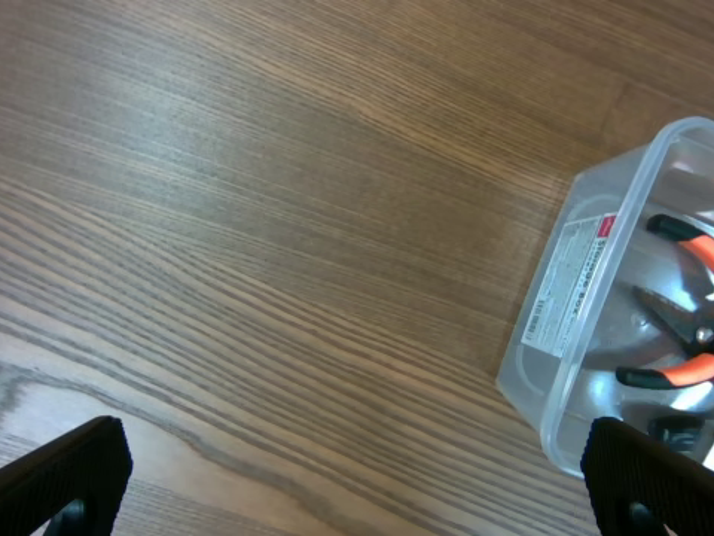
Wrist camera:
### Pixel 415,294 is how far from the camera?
0.321m

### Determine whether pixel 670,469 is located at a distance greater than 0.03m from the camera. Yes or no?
Yes

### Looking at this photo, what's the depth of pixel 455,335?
0.324m

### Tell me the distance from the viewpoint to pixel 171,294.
0.309m

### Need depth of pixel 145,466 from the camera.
0.313m

